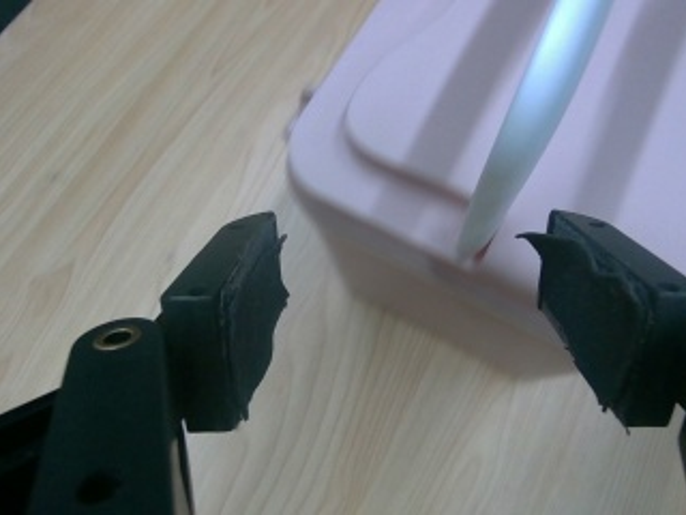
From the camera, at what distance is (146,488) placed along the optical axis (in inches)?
1.98

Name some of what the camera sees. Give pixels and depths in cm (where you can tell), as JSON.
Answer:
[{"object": "white handle", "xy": [532, 119]}, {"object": "pink box", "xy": [592, 138], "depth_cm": 17.0}]

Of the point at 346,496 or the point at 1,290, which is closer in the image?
the point at 346,496

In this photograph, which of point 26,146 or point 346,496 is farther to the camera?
point 26,146

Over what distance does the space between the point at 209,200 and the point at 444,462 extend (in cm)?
22.9

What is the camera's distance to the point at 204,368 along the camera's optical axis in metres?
0.078

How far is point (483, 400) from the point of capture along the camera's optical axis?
0.881ft

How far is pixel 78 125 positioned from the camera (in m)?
0.366

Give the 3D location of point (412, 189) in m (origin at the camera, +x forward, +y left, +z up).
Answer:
(0.174, -0.027, 0.025)

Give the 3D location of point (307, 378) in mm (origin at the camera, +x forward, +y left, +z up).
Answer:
(284, 21, -73)

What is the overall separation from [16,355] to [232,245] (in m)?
0.294

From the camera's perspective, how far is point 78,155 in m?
0.357

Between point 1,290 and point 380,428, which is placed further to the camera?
point 1,290

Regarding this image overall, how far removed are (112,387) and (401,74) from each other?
163 mm

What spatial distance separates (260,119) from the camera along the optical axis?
0.351 metres

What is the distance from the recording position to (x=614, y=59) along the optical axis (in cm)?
17.9

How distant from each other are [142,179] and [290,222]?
11.4cm

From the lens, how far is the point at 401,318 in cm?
28.9
